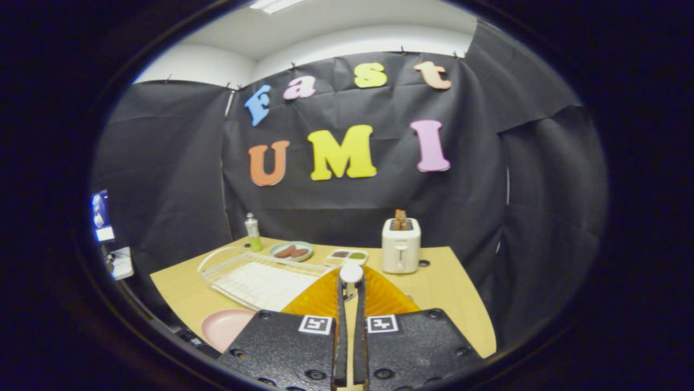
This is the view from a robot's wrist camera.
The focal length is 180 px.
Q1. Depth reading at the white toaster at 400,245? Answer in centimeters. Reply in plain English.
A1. The camera is 49.6 cm from the white toaster at 400,245.

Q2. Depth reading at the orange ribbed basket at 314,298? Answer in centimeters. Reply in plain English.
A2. The camera is 8.3 cm from the orange ribbed basket at 314,298.

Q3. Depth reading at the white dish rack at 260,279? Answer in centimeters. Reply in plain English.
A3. The camera is 44.2 cm from the white dish rack at 260,279.

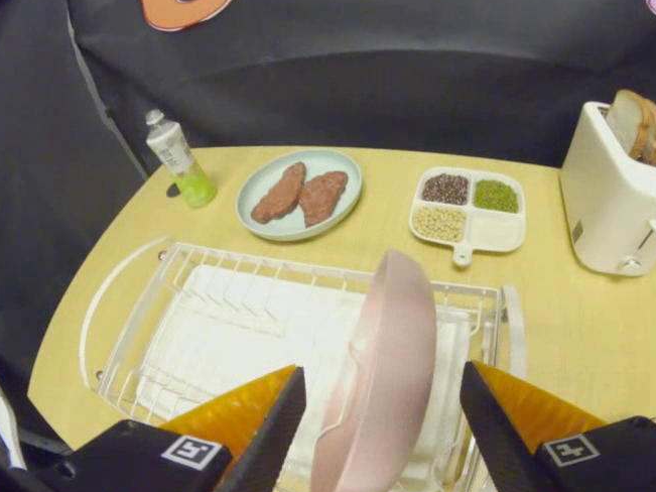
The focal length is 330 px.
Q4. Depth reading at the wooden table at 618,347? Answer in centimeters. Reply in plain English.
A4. The camera is 24.0 cm from the wooden table at 618,347.

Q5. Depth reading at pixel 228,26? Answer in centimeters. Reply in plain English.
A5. The camera is 43.6 cm from pixel 228,26.

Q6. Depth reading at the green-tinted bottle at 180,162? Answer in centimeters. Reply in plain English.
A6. The camera is 46.7 cm from the green-tinted bottle at 180,162.

